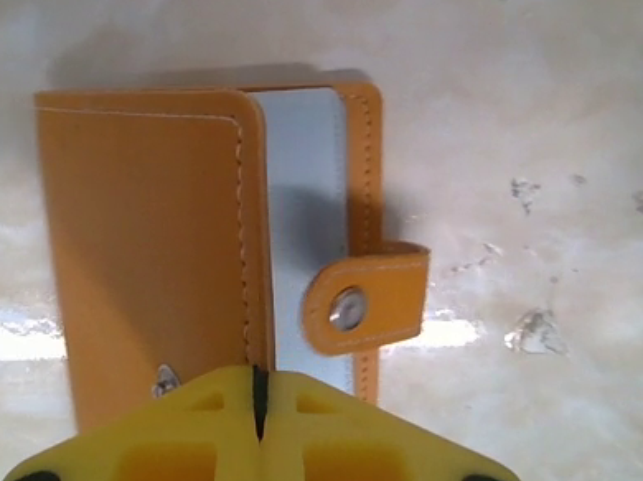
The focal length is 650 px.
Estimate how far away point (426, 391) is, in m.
0.180
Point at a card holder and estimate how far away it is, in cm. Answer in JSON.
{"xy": [213, 213], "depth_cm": 10.2}
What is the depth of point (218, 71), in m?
0.155
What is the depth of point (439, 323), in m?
0.176
